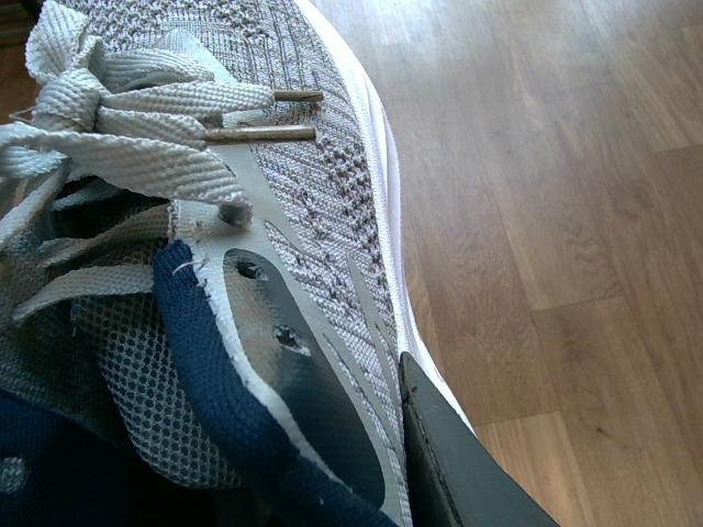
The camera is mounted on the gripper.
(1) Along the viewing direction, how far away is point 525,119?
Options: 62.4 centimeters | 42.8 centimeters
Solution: 62.4 centimeters
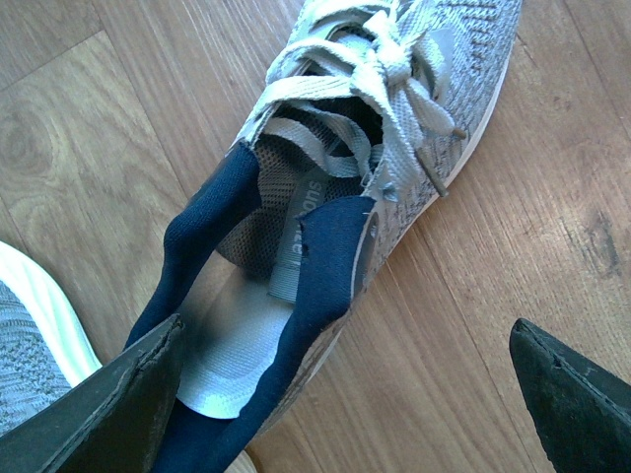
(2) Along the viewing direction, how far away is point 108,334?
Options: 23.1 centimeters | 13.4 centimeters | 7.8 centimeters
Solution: 23.1 centimeters
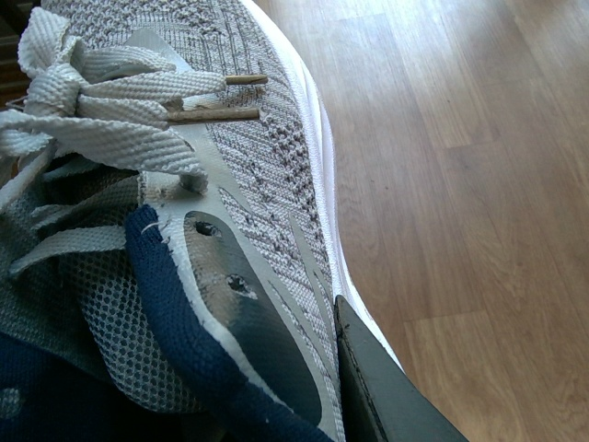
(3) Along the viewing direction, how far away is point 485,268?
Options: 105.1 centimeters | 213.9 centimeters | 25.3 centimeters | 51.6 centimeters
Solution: 51.6 centimeters
